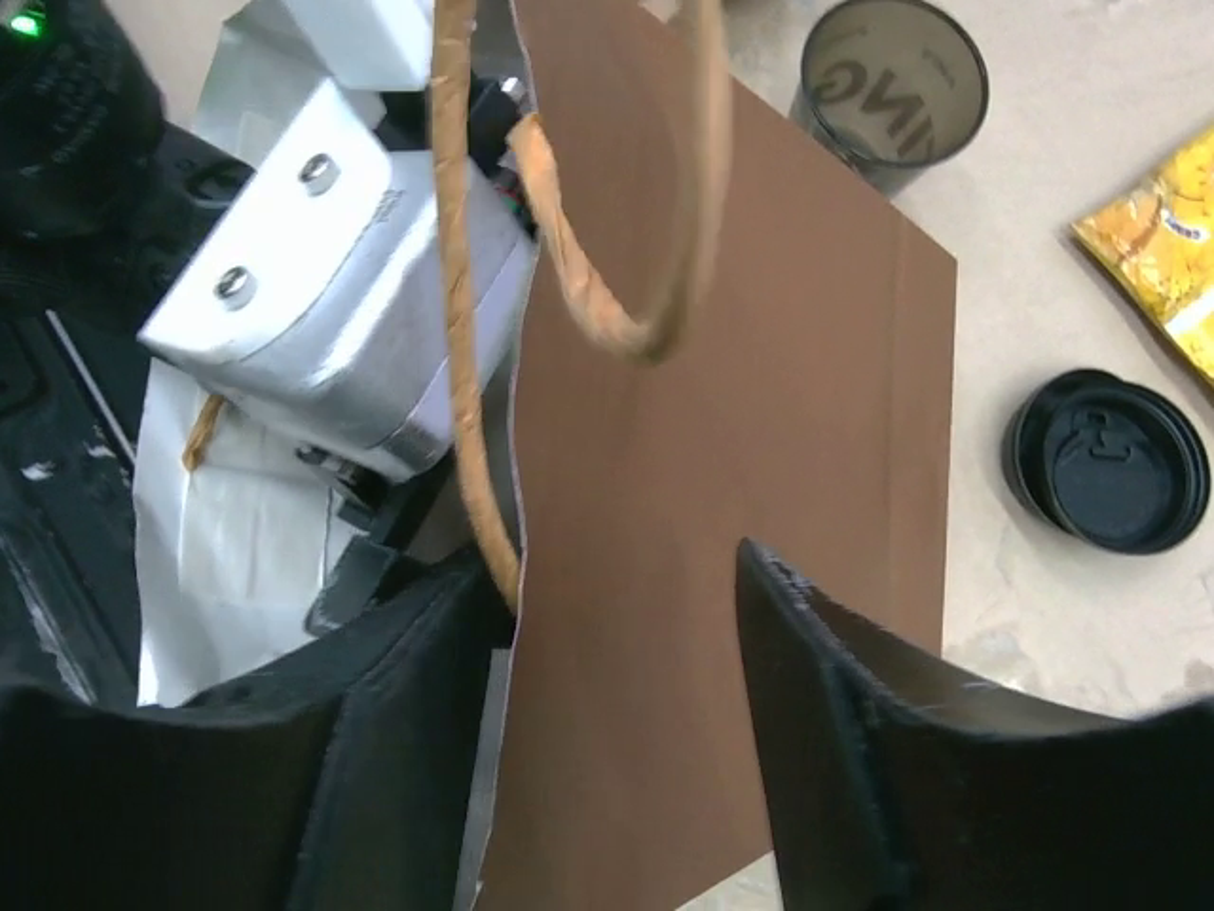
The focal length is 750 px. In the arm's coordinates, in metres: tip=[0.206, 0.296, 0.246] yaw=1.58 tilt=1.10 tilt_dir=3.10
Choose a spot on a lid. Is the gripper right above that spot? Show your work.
Lid: pixel (1123, 456)
Spot straight below the gripper: (577, 604)
Error right in the picture ≈ 0.289 m
Error up in the picture ≈ 0.076 m
Picture right, in the arm's axes = (cos(yaw), sin(yaw)) = (cos(1.58), sin(1.58)) = (-0.009, 1.000)
Picture up, in the arm's axes = (-sin(yaw), cos(yaw)) = (-1.000, -0.009)
Move = error right * picture right + error up * picture up = 0.289 * (-0.009, 1.000) + 0.076 * (-1.000, -0.009) = (-0.079, 0.288) m
Goal = tip + move = (0.206, 0.296) + (-0.079, 0.288) = (0.127, 0.584) m
Length of the move = sqrt((-0.079)^2 + 0.288^2) = 0.299 m
Lined up (within 0.02 m)? 0.299 >= 0.02, so no
